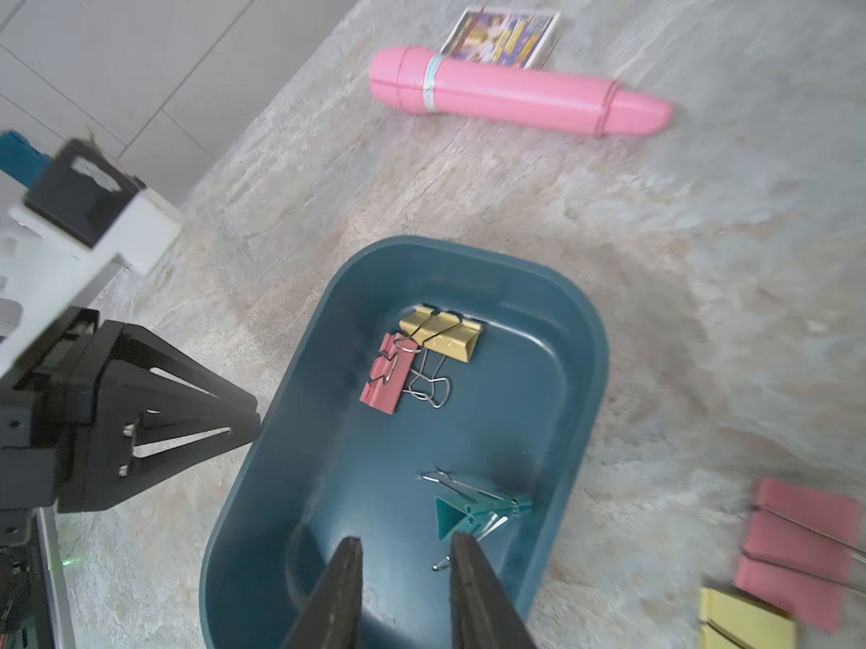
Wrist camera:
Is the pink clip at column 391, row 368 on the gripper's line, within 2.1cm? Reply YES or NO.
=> NO.
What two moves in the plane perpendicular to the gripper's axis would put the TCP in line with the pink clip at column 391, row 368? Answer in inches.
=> Left 0.5in, down 1.6in.
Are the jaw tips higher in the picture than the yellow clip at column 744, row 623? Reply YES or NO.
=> YES.
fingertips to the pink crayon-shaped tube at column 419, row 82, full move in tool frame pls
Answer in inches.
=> Right 0.3in, up 5.3in, forward 11.5in.
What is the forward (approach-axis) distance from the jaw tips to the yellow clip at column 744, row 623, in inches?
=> About 1.1in.
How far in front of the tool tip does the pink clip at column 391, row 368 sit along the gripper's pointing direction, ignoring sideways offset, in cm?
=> About 15.7cm.
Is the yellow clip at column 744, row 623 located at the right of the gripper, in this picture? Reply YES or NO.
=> YES.
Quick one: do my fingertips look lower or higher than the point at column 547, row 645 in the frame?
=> Higher.
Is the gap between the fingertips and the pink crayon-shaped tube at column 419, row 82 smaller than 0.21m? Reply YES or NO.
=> NO.
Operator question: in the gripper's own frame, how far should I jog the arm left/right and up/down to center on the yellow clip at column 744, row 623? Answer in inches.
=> Right 5.7in, down 3.2in.
